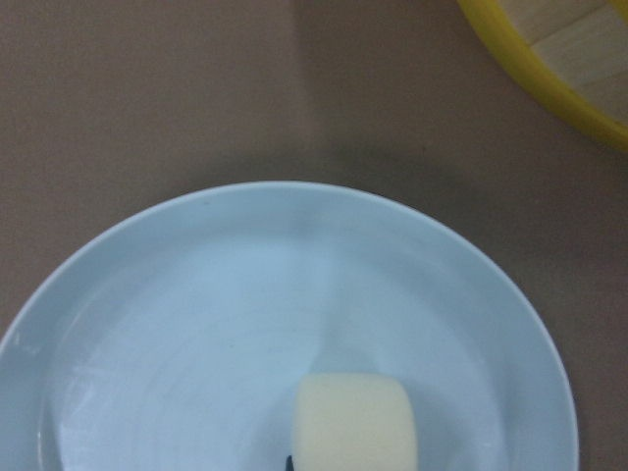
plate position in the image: (196,294)
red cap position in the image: not found
